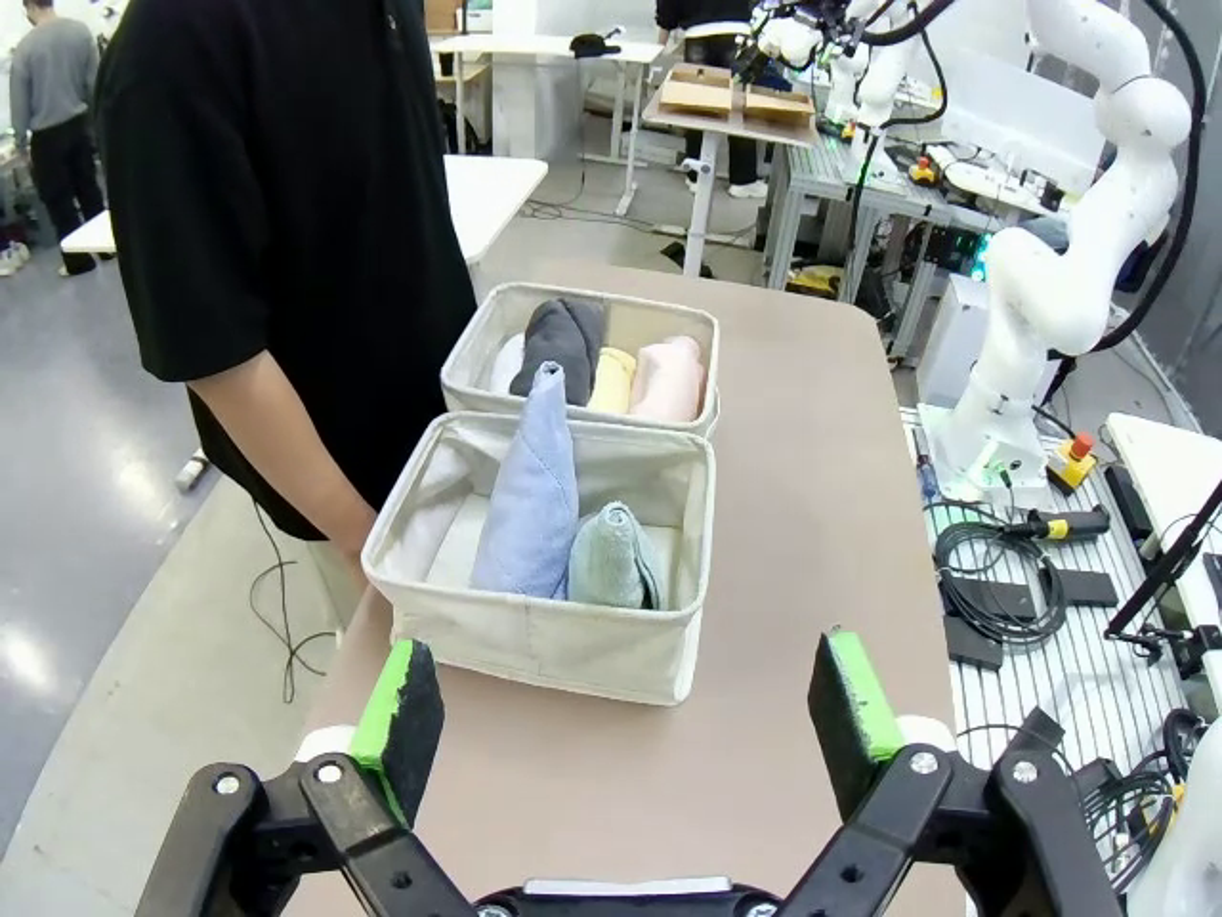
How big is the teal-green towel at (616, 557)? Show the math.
True span ≈ 8.1 cm
Endpoints: (616, 503), (616, 606)
Span in pixels = 606 − 503 = 103 px
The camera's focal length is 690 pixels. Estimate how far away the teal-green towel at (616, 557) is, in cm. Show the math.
Depth = focal length × true span / span in pixels = 690 × 8.1 / 103 = 54.3 cm
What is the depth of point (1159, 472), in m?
0.984
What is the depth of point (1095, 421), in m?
2.318
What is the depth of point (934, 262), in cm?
222.1
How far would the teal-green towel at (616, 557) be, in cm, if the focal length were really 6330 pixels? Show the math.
Depth = focal length × true span / span in pixels = 6330 × 8.1 / 103 = 497.8 cm
